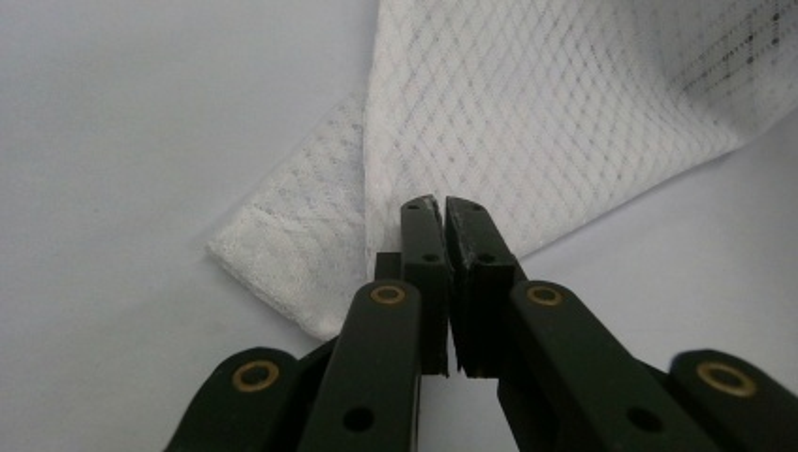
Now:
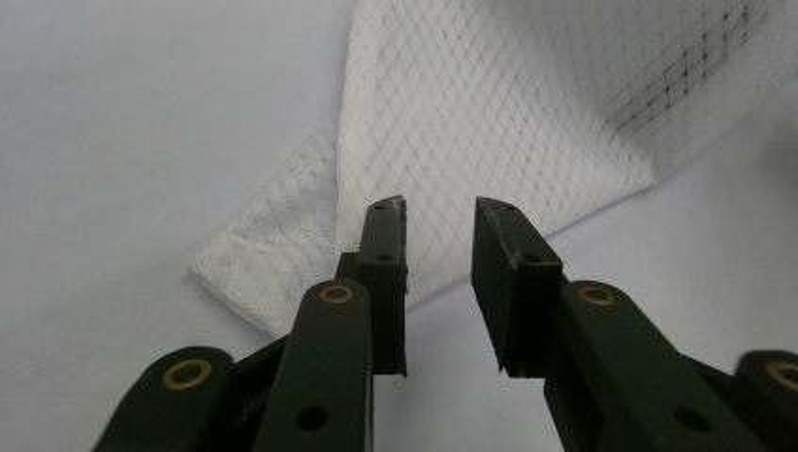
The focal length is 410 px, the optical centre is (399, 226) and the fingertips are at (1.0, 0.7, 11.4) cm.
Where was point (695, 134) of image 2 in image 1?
[787, 91]
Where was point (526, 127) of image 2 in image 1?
[577, 87]
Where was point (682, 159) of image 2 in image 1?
[771, 118]
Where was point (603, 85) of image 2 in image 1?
[668, 37]
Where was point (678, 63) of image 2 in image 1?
[766, 4]
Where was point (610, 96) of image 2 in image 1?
[677, 50]
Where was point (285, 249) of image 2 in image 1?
[313, 226]
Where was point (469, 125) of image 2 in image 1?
[513, 88]
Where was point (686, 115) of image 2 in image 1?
[774, 70]
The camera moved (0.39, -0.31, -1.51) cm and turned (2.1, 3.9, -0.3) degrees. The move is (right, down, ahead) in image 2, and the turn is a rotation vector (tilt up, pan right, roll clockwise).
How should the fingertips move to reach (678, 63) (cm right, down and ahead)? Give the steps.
Same point in image 1: (766, 4)
Lens distortion: small
Corrected for the turn = (766, 4) rotated by (-2.1, -3.9, 0.3) degrees = (714, 36)
Shift in x = 714 - 678 = 36 px
Pixels from centre = 714 - 399 = 315 px
Depth = (focal length * move right - pixels from centre * move ahead) / shift = (410 * 0.39 - 315 * (-1.51)) / 36 = (159.9 - (-475.65)) / 36 = 635.55 / 36 = 17.7 cm
Right of the camera: about 12.2 cm
Down from the camera: about -7.1 cm
Offset = (right, down, depth) - fingertips = (12.2, -7.1, 17.7) - (1.0, 0.7, 11.4) = (11.2, -7.8, 6.3) cm
Between the fingers? no
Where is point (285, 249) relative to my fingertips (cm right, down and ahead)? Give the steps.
Same point in image 1: (313, 226)
Lens distortion: small
Corrected for the turn = (313, 226) rotated by (-2.1, -3.9, 0.3) degrees = (283, 241)
Shift in y = 241 - 249 = -8 px, too small to triangulate
Depth by eye: about 11.9 cm
Right of the camera = (x - centre x) * depth / focal length = (285 - 399) * 11.9 / 410 = -3.3 cm
Down from the camera = (y - centre y) * depth / focal length = (249 - 226) * 11.9 / 410 = 0.7 cm
Offset = (right, down, depth) - fingertips = (-3.3, 0.7, 11.9) - (1.0, 0.7, 11.4) = (-4.3, 0.0, 0.5) cm
Between the fingers? maybe
